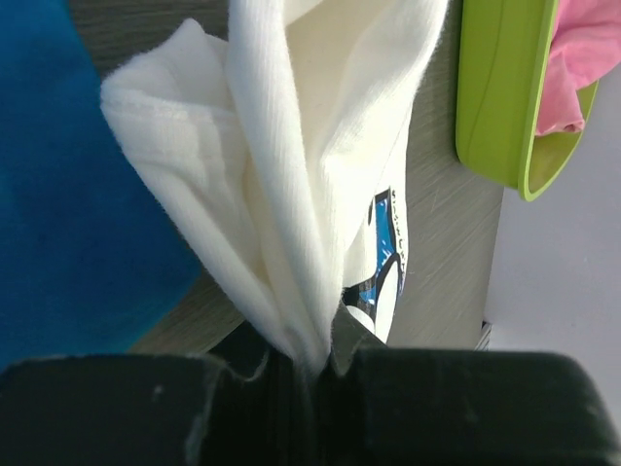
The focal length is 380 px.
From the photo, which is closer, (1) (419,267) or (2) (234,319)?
(2) (234,319)

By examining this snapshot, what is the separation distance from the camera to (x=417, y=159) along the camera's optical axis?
0.35 m

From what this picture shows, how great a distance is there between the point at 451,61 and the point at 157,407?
1.264ft

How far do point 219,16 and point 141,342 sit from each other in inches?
6.21

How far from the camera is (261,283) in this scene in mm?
82

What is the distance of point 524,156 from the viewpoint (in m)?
0.33

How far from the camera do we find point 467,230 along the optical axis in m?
0.51

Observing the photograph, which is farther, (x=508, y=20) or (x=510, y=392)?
(x=508, y=20)

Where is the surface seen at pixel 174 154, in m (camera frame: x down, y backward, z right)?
(-0.016, -0.076, -0.027)

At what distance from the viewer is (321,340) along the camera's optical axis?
0.08 meters

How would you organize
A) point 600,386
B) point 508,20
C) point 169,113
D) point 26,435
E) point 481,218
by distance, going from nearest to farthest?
point 26,435 → point 169,113 → point 508,20 → point 481,218 → point 600,386

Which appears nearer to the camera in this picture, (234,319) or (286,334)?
(286,334)

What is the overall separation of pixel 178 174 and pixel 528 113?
0.32 m

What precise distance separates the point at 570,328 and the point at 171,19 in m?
0.74

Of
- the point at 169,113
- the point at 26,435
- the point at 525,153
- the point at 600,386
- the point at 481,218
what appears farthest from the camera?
the point at 600,386

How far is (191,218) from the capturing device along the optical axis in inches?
3.18

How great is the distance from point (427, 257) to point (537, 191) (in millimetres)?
132

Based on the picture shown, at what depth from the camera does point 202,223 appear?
8.1 cm

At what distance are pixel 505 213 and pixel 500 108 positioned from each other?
344 millimetres

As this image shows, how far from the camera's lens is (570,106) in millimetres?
445

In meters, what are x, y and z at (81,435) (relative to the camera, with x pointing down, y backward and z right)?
(0.016, -0.029, -0.018)

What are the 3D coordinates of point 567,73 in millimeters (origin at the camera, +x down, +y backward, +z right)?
(-186, -441, 300)

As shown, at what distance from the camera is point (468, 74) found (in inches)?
13.33
